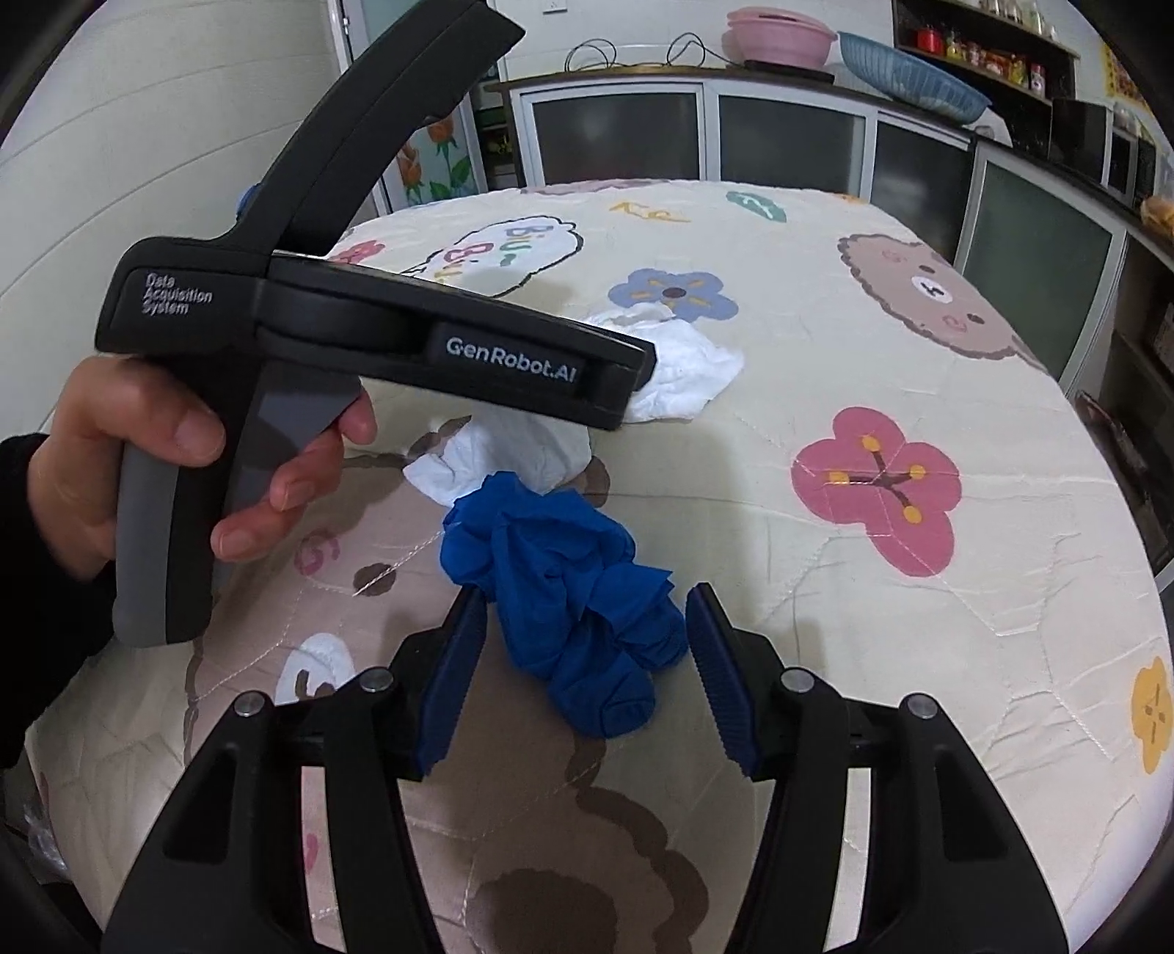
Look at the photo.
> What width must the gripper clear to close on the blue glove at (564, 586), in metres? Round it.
0.05m wide.
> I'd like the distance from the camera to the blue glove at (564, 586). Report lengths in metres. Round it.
The depth is 0.12m.
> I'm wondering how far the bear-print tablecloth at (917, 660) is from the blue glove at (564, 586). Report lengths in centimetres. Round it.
I get 12cm.
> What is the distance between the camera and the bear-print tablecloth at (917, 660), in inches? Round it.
Around 4in.
